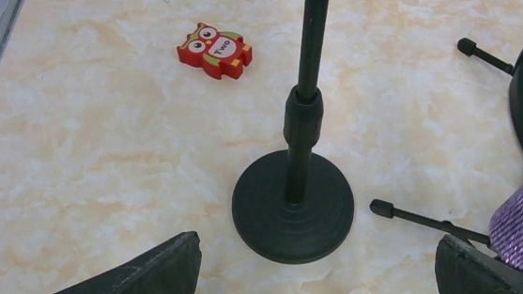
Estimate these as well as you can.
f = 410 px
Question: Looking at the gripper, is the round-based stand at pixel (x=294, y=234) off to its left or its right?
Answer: left

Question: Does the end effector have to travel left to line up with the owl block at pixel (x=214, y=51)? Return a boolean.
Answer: true

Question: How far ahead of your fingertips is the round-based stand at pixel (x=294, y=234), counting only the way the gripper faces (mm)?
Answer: 115 mm

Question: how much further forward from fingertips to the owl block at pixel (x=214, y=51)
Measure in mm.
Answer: 311 mm

